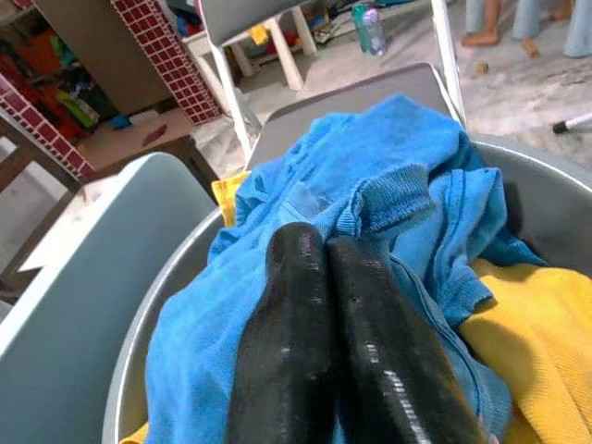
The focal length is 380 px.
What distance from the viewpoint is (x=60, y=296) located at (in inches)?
10.85

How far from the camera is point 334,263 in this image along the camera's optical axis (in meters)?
0.081

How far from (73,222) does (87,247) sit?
0.659 metres

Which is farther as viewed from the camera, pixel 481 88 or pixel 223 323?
pixel 481 88

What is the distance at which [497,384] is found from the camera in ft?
0.421

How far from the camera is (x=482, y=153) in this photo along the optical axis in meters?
0.268

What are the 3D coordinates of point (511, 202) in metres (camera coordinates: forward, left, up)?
(0.267, -0.152, 0.014)

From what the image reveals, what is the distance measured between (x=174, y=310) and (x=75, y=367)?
14.9 centimetres

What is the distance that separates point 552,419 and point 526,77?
1405mm

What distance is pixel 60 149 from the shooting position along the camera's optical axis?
3.561 ft

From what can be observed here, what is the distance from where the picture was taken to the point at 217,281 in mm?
179

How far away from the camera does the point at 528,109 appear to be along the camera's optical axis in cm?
113.3

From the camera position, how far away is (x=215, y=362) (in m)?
0.114

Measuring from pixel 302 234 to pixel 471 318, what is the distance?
0.110m

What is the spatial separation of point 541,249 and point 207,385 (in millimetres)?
241

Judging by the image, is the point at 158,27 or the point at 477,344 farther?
the point at 158,27

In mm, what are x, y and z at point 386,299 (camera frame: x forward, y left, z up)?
(67, -16, -14)

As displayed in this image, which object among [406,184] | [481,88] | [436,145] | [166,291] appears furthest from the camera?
[481,88]

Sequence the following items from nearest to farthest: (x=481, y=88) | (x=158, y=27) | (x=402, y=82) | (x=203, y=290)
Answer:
(x=203, y=290)
(x=402, y=82)
(x=481, y=88)
(x=158, y=27)

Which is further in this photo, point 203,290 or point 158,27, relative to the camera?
point 158,27

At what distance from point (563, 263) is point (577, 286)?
0.199 ft

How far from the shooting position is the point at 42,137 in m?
1.049

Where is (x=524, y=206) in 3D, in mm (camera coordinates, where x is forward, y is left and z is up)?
(257, -156, 10)
